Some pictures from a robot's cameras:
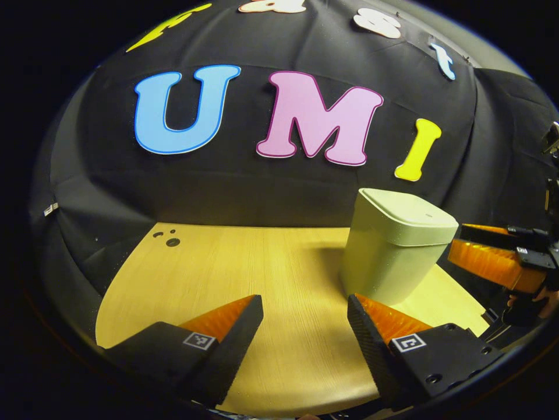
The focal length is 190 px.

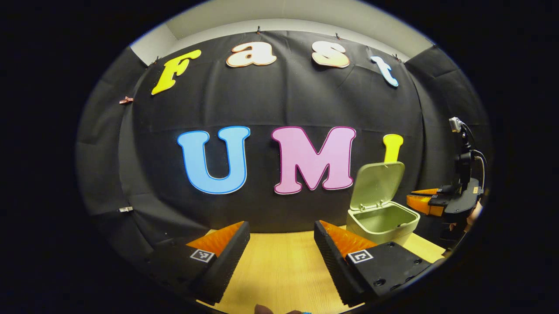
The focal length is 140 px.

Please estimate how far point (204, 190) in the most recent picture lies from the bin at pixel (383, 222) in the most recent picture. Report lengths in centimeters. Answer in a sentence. In the real scene, point (204, 190) in the most recent picture and the bin at pixel (383, 222) in the most recent picture are separated by 74.0 centimeters, point to point.
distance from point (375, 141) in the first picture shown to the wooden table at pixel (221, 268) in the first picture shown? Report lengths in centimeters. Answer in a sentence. The distance from point (375, 141) in the first picture shown to the wooden table at pixel (221, 268) in the first picture shown is 61.6 centimeters.
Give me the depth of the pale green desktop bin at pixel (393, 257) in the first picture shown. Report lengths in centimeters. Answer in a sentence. The camera sees the pale green desktop bin at pixel (393, 257) in the first picture shown at a depth of 28.1 centimeters.
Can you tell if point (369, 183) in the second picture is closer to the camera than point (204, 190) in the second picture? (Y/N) Y.
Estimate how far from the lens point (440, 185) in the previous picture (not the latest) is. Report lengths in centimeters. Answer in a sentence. Point (440, 185) in the previous picture (not the latest) has a depth from the camera of 58.3 centimeters.
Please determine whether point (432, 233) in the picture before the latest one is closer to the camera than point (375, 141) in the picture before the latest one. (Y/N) Y.
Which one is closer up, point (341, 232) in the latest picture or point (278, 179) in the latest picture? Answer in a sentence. Of point (341, 232) in the latest picture and point (278, 179) in the latest picture, the camera is closer to point (341, 232) in the latest picture.
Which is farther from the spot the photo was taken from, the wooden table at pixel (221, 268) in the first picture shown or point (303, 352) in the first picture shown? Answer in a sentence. Looking at the wooden table at pixel (221, 268) in the first picture shown and point (303, 352) in the first picture shown, the one further back is the wooden table at pixel (221, 268) in the first picture shown.
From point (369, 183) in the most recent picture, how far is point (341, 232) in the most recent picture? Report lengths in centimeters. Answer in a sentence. distance from point (369, 183) in the most recent picture to point (341, 232) in the most recent picture is roughly 34.5 centimeters
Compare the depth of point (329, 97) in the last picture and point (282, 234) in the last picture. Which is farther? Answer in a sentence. Between point (329, 97) in the last picture and point (282, 234) in the last picture, the greater distance from the camera belongs to point (282, 234) in the last picture.
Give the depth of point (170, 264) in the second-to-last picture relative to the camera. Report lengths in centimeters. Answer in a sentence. The distance between the lens and point (170, 264) in the second-to-last picture is 46.8 centimeters.
